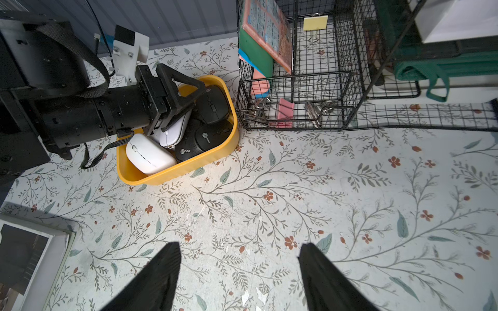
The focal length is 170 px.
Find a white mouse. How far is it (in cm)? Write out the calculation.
Location: (147, 156)
Edge pixels: (139, 169), (158, 145)
Size in pixels = √((158 - 139)² + (169 - 145)²) = 31 px
Actual size ≈ 5.8 cm
Depth = focal length · actual size / size in pixels = 170 · 5.8 / 31 = 31.8 cm
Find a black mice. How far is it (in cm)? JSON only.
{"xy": [211, 109], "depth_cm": 35.6}
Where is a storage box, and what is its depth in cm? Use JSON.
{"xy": [132, 176], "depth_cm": 33.9}
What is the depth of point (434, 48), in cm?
19.2
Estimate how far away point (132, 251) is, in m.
0.34
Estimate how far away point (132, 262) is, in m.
0.33
